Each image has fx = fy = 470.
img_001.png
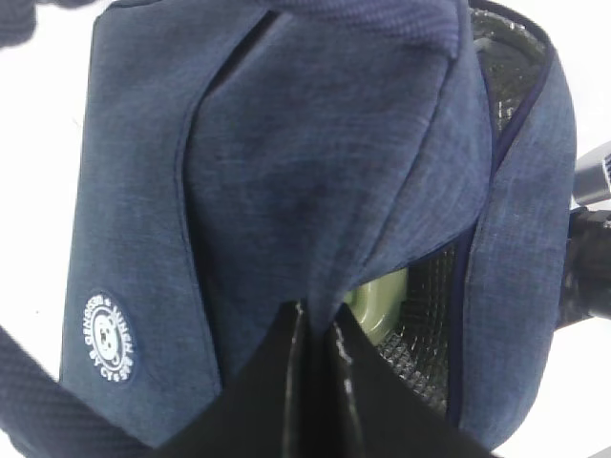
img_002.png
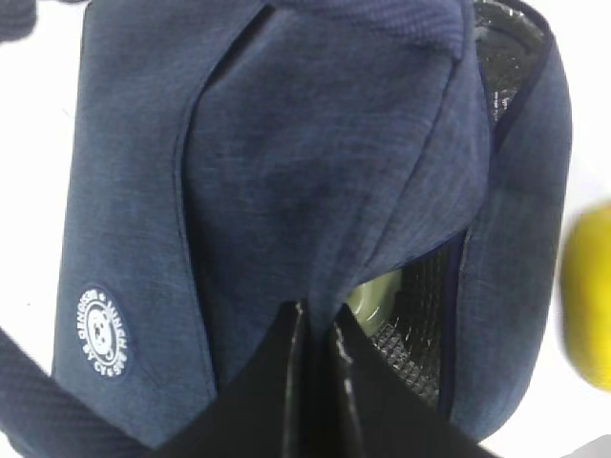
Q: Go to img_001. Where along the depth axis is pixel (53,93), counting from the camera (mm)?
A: Roughly 274 millimeters from the viewpoint.
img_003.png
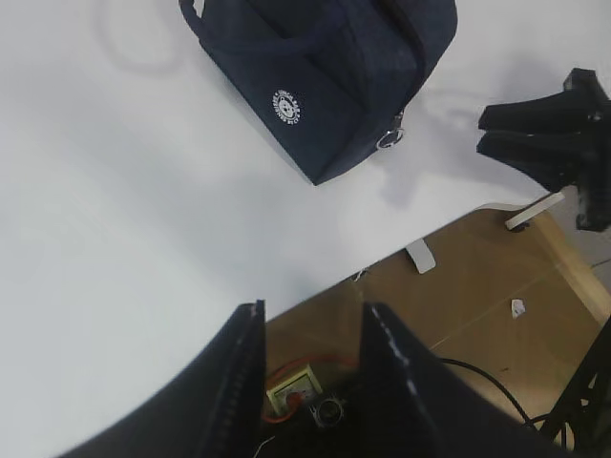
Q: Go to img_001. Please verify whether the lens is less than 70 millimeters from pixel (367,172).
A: no
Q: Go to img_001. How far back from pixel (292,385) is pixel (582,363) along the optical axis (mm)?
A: Depth difference is 371 millimeters.
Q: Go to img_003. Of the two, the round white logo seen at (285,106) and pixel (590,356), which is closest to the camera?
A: It's the round white logo seen at (285,106).
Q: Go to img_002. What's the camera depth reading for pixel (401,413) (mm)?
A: It's 71 millimeters away.
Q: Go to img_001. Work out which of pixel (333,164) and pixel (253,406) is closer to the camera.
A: That's pixel (253,406).
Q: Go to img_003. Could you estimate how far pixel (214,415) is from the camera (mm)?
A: Looks like 71 millimeters.
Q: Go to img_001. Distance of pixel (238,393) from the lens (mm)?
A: About 77 millimeters.
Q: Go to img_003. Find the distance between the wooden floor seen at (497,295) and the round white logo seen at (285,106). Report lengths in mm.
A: About 1133 millimeters, straight-line.
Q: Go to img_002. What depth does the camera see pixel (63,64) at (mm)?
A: Looks like 257 millimeters.
